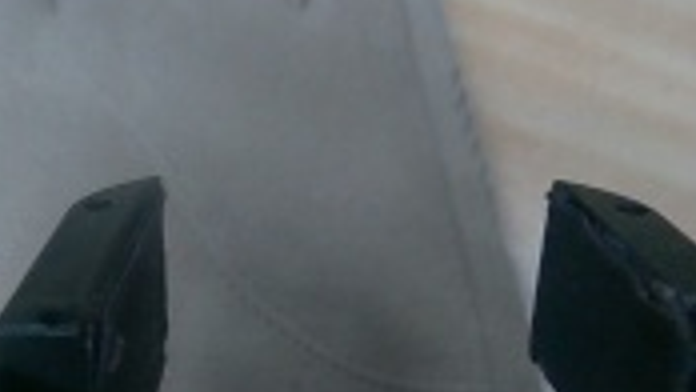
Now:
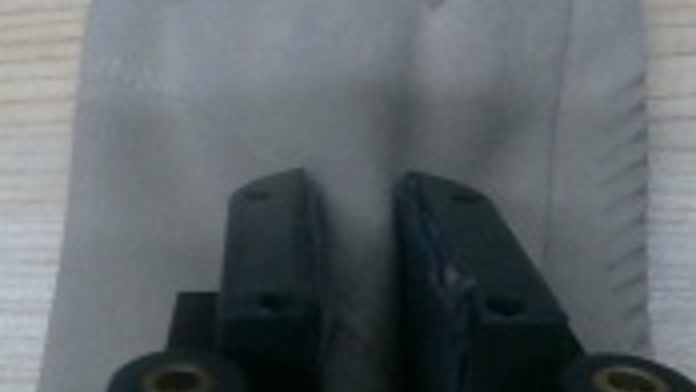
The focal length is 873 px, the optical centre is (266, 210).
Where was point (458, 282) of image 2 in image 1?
on the gripper
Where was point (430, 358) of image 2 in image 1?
on the gripper
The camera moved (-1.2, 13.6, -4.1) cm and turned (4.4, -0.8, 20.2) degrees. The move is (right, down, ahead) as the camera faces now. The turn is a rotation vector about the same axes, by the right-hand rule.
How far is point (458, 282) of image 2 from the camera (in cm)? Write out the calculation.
In image 1: it moves with the camera, so can't triangulate
Depth: about 7.7 cm
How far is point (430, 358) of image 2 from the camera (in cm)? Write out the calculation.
In image 1: it moves with the camera, so can't triangulate
Depth: about 8.2 cm
